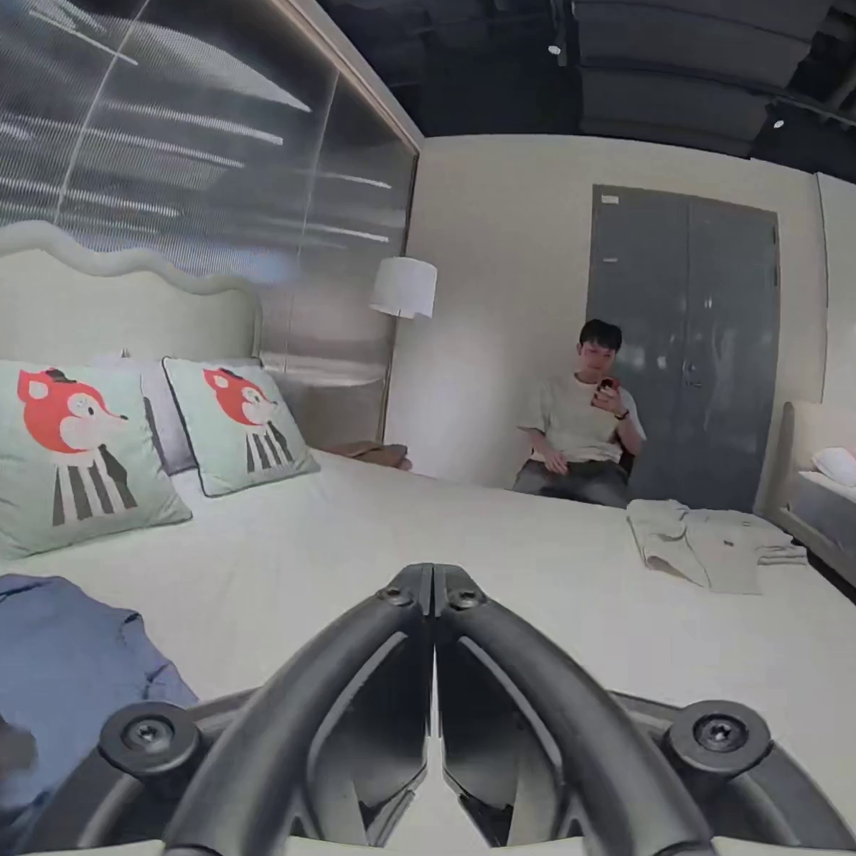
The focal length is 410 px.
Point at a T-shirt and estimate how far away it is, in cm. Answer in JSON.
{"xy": [580, 430], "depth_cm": 169.1}
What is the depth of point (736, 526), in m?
0.911
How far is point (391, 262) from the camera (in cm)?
218.5
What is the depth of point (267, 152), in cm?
153.0
